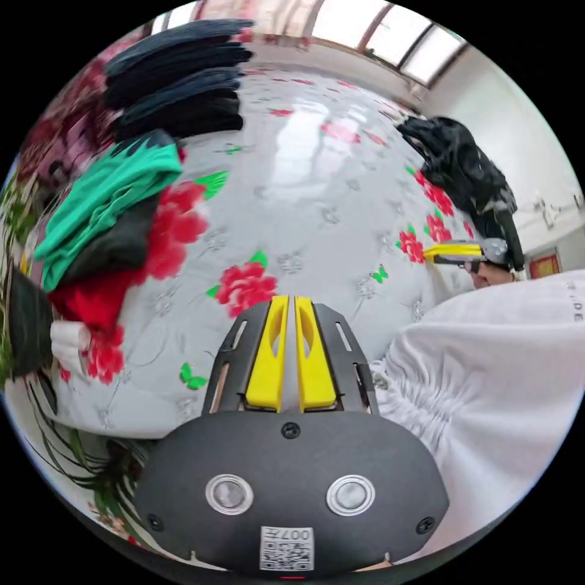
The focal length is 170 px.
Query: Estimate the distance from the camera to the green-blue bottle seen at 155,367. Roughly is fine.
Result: I can't tell, because I don't see any green-blue bottle.
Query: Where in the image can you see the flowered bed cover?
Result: 317,202
